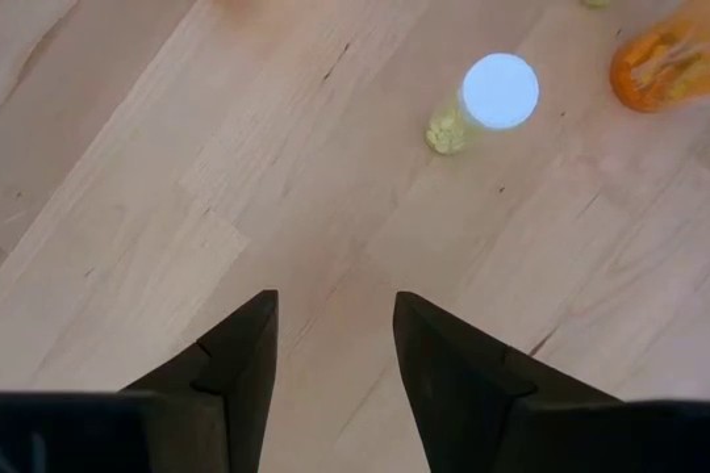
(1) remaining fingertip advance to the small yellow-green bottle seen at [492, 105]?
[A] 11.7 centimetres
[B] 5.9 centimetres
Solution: [B] 5.9 centimetres
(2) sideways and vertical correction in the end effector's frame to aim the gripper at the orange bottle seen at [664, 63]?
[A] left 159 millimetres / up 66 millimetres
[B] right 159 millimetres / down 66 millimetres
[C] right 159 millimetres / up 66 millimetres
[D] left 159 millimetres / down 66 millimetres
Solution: [C] right 159 millimetres / up 66 millimetres
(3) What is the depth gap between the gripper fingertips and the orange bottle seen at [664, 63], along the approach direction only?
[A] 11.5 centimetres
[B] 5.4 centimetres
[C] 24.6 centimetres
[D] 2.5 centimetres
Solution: [A] 11.5 centimetres
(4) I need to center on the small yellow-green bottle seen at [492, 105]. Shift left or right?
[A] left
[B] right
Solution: [B] right
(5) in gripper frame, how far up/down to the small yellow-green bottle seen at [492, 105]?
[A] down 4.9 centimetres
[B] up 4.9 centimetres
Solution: [B] up 4.9 centimetres
